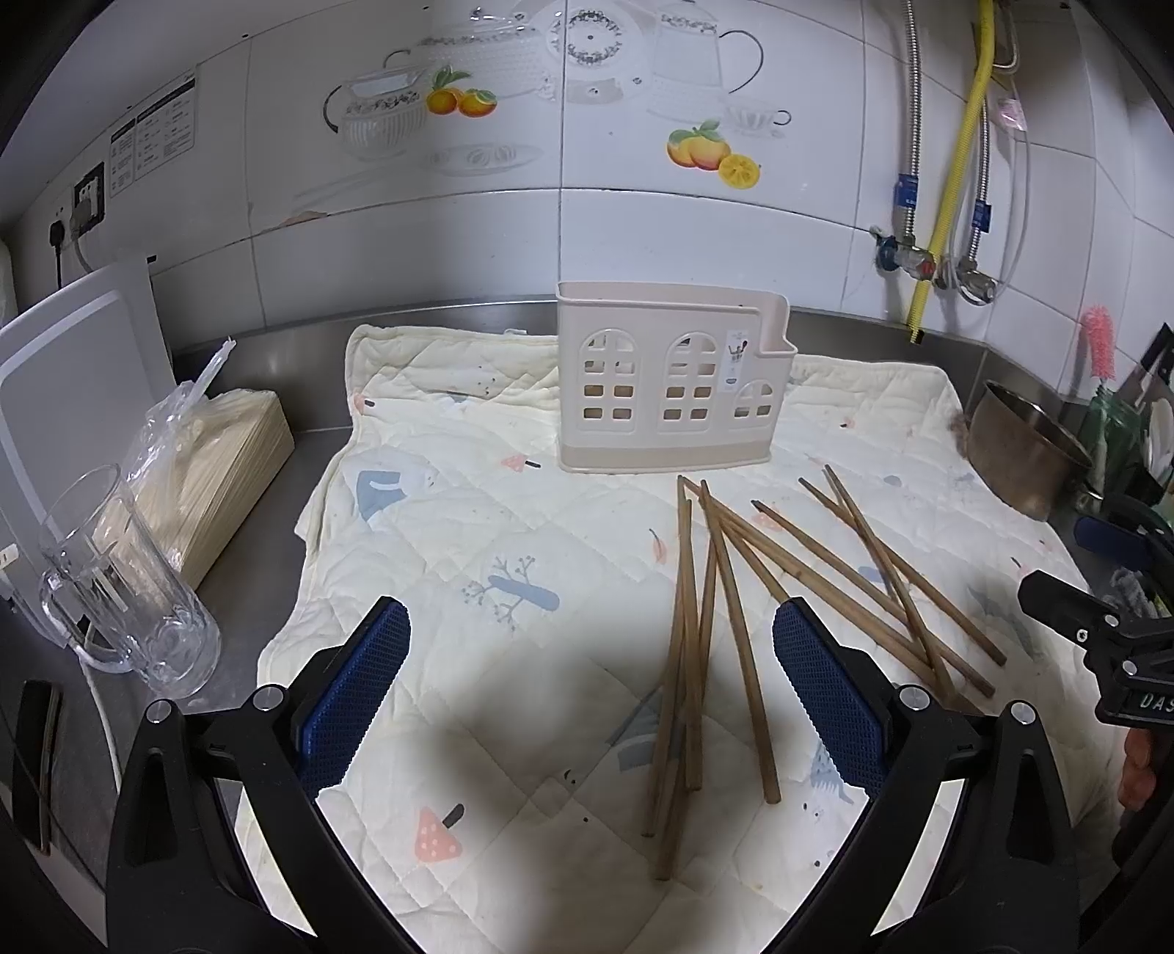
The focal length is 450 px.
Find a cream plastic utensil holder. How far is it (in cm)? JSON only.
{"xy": [670, 376], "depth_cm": 32.3}
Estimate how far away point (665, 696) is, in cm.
21.1
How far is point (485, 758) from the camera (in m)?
0.18
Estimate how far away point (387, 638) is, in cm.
9.2
